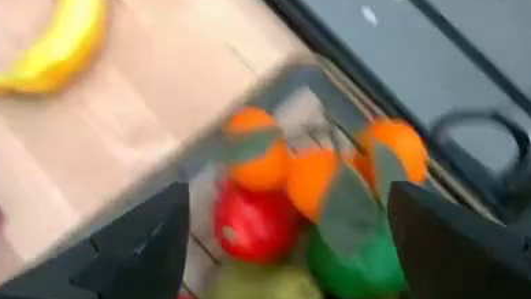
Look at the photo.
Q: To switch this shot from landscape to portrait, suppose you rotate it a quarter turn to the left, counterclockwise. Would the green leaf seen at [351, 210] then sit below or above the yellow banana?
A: Above.
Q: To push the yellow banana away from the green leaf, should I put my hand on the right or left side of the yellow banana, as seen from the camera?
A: Right.
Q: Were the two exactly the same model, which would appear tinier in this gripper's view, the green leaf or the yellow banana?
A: The yellow banana.
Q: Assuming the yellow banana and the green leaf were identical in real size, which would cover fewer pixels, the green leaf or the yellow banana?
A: The yellow banana.
